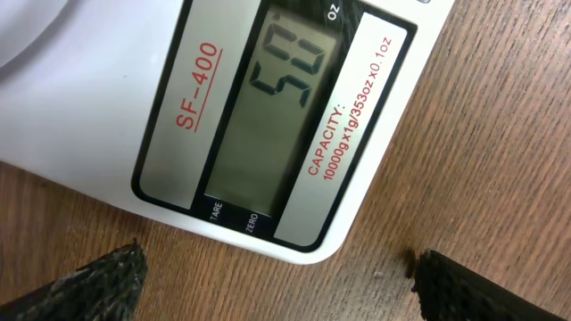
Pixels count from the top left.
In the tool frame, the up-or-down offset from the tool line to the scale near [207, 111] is 5.1 centimeters up.
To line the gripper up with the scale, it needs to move 1.9 centimeters left.
